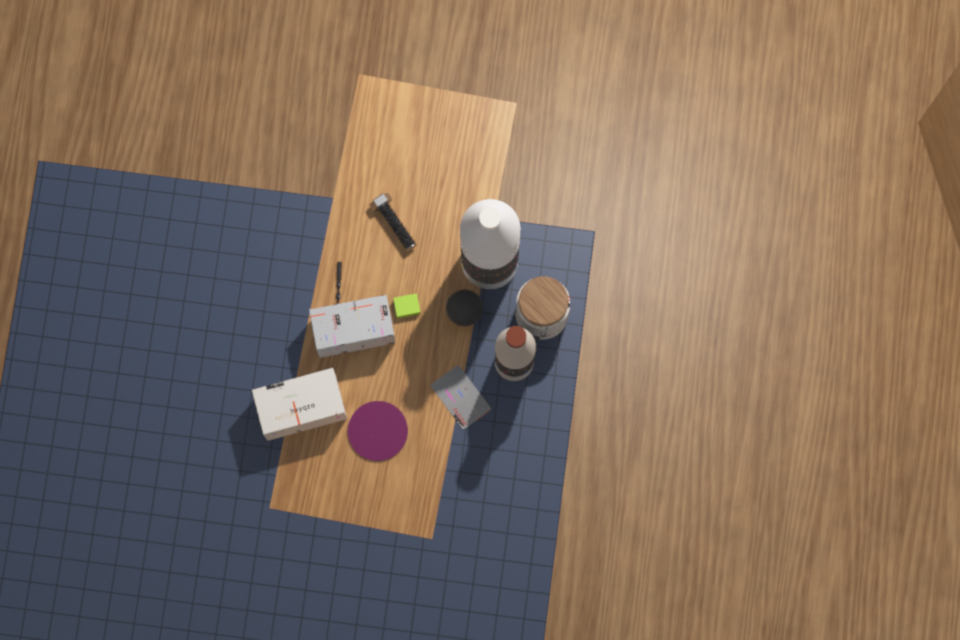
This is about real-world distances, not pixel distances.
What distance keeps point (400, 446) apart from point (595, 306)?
95.5 cm

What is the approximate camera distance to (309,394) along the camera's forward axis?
3.581m

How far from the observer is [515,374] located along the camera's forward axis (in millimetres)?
3593

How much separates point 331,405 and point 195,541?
0.973ft

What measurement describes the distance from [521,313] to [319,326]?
305 millimetres

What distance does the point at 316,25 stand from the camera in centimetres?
459.9

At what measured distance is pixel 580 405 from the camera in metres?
4.467

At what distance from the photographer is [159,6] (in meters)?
4.606

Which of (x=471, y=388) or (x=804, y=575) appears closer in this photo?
(x=471, y=388)

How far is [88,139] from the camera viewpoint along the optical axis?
456.0 centimetres

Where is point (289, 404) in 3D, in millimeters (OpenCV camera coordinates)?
(-286, 127, 3578)

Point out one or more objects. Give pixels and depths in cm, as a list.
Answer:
- bolt [392, 220]: 367.7 cm
- box [299, 404]: 357.8 cm

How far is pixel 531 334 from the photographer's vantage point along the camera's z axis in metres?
3.638

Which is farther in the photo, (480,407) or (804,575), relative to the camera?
(804,575)

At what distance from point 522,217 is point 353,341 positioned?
3.297 feet

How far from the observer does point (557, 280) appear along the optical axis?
145.06 inches

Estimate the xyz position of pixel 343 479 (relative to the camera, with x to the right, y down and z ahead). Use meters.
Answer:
(-0.208, 0.243, 3.630)
